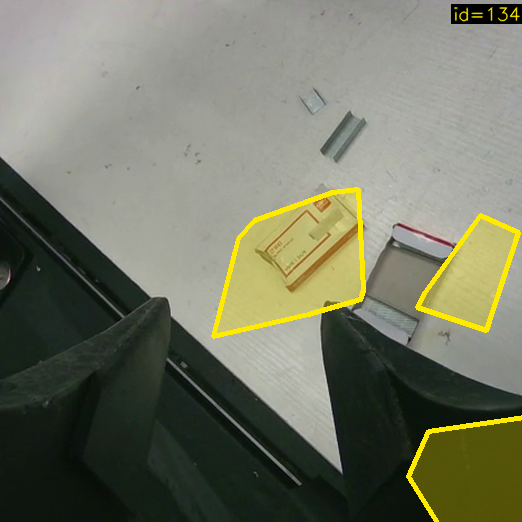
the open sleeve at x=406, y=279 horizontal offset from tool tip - Right by 10.0 cm
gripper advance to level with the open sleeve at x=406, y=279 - 8.4 cm
